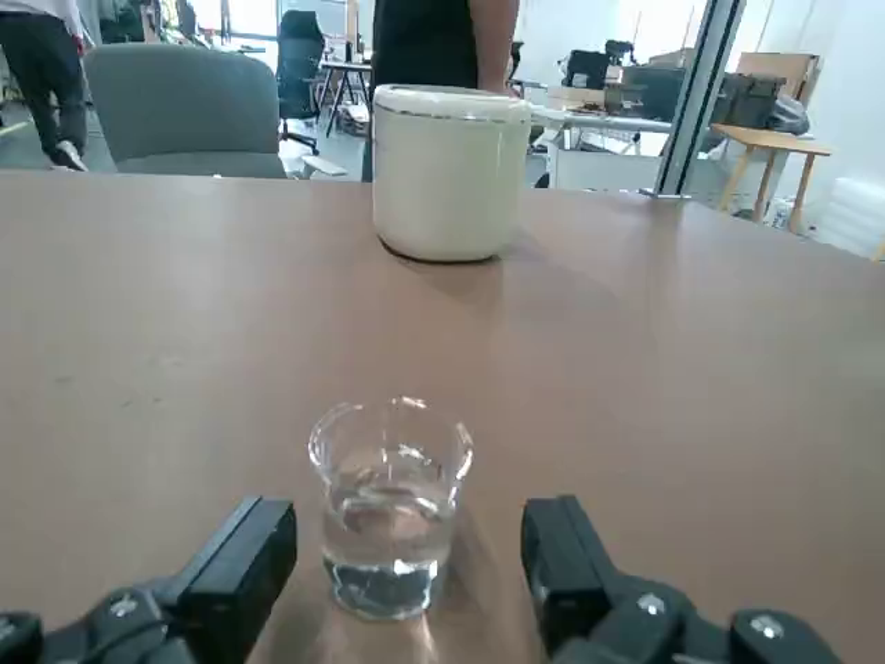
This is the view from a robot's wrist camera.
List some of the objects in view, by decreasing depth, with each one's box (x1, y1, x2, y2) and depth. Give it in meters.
1. black office chair: [277, 10, 325, 155]; 4.974 m
2. cardboard box: [737, 53, 820, 108]; 3.701 m
3. cardboard box: [649, 47, 694, 68]; 2.768 m
4. cardboard box: [606, 65, 624, 86]; 2.675 m
5. cardboard box: [546, 86, 606, 111]; 2.519 m
6. black office chair: [563, 50, 610, 90]; 2.496 m
7. wooden stool: [712, 124, 832, 234]; 2.356 m
8. gray chair: [84, 43, 286, 178]; 1.298 m

